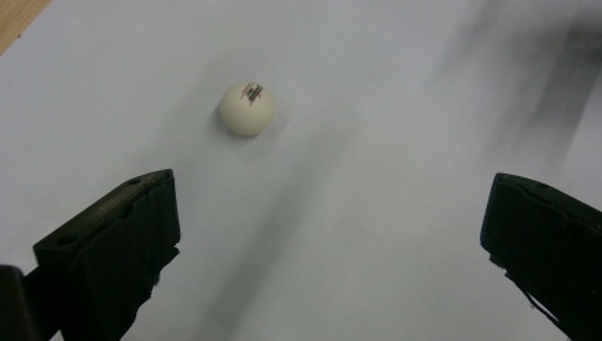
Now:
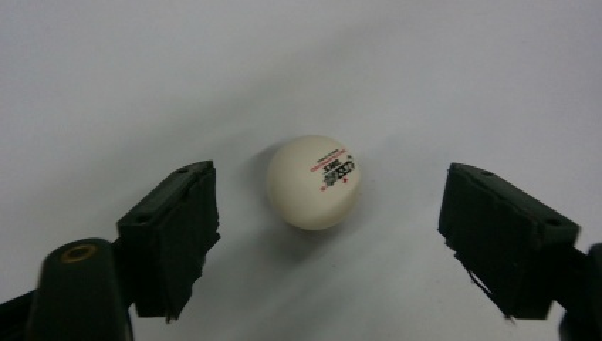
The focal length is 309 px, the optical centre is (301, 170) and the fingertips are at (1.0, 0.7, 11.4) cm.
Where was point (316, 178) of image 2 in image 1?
[245, 100]
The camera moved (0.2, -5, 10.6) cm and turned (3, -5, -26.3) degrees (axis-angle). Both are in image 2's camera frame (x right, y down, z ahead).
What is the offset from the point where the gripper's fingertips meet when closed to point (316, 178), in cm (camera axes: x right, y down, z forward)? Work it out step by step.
Same point in image 1: (245, 100)
Lens distortion: small
With the camera's turn undone = (245, 100) rotated by (-3, 5, 26.3) degrees = (304, 106)
Shift in y = 106 − 178 = -72 px
Pixels from centre = 106 − 170 = -64 px
Depth = (focal length × move down − pixels from centre × move ahead) ÷ shift = (309 × (-5) − (-64) × 10.6) ÷ (-72) = (-1545 − (-678.4)) ÷ (-72) = -866.6 ÷ (-72) = 12.0 cm
Right of the camera = (x − centre x) × depth ÷ focal length = (316 − 301) × 12.0 ÷ 309 = 0.6 cm
Down from the camera = (y − centre y) × depth ÷ focal length = (178 − 170) × 12.0 ÷ 309 = 0.3 cm
Offset = (right, down, depth) − fingertips = (0.6, 0.3, 12.0) − (1.0, 0.7, 11.4) = (-0.4, -0.4, 0.6) cm
If I closed now, would that point be between the fingertips? maybe
